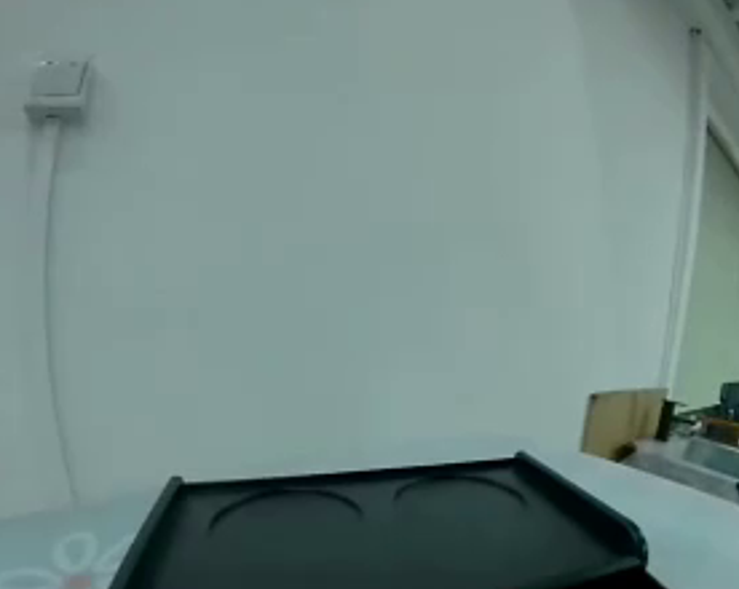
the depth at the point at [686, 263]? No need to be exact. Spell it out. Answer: one hundred thirty-eight centimetres
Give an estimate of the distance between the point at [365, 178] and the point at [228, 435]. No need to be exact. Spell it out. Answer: forty-eight centimetres
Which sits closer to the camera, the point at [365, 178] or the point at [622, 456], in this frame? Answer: the point at [365, 178]
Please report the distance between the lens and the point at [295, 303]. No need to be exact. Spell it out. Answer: sixty-nine centimetres
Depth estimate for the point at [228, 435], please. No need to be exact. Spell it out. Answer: sixty-three centimetres
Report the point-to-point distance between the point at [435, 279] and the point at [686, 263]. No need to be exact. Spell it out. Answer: one hundred twenty-eight centimetres
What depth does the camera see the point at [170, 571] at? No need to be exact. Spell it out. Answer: fifteen centimetres
